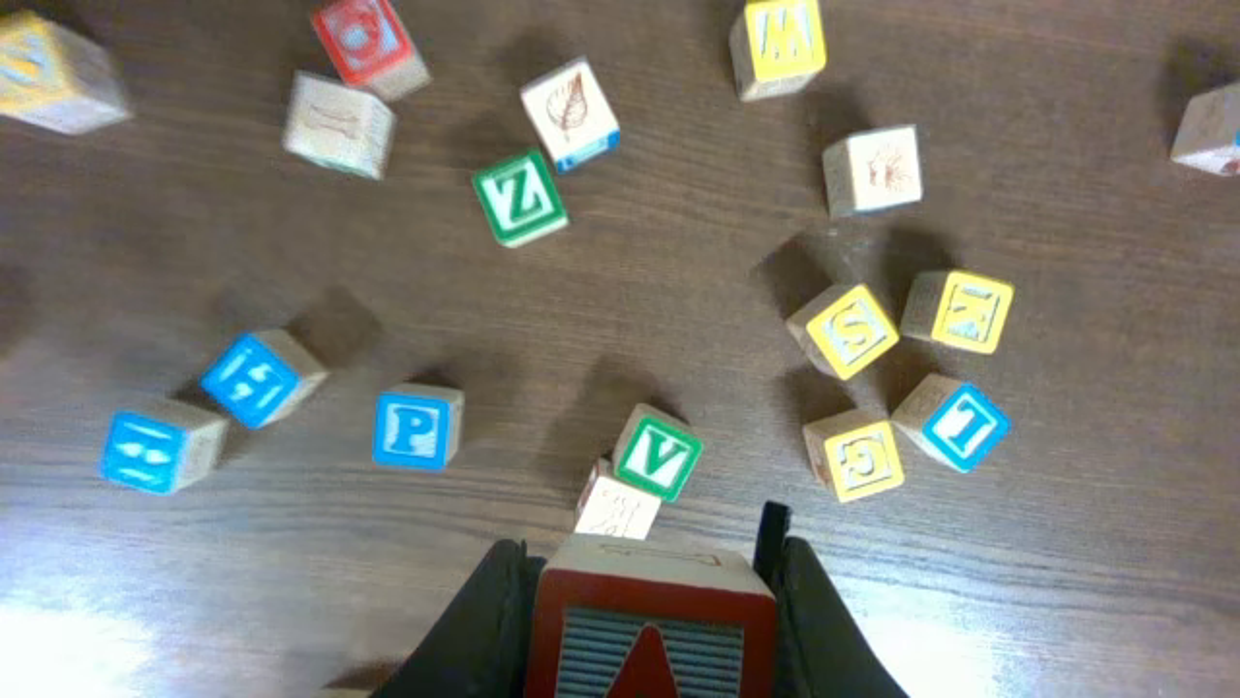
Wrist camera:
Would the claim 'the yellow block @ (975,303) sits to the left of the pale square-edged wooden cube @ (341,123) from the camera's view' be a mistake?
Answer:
yes
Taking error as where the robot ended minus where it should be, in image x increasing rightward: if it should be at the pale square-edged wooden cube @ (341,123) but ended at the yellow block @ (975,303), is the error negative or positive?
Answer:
positive
